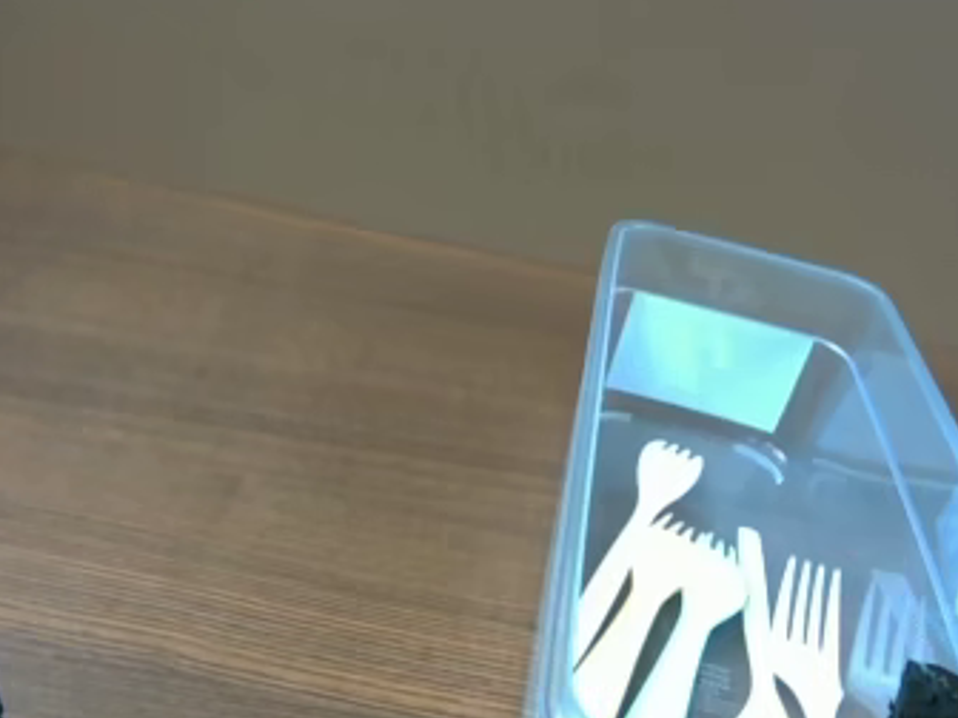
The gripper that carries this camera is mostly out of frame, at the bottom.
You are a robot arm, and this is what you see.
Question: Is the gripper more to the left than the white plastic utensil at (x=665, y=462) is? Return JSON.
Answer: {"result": true}

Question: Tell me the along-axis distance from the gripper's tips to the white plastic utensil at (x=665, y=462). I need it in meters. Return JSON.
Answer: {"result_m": 0.314}

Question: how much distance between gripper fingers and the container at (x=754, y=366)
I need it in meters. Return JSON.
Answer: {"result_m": 0.395}

